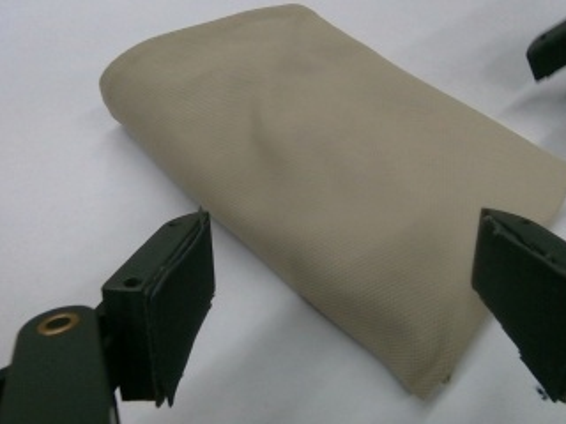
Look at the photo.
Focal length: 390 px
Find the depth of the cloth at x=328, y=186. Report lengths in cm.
Approximately 16.3 centimetres.
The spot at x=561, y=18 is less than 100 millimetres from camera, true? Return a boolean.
false
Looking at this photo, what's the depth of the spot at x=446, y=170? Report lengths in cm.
Its depth is about 17.5 centimetres.
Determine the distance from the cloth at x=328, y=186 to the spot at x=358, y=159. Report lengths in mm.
Roughly 22 millimetres in a straight line.
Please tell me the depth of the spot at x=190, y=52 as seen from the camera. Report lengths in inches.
Estimated at 8.0 inches.
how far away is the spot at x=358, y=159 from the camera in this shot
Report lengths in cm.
17.3 centimetres, roughly.
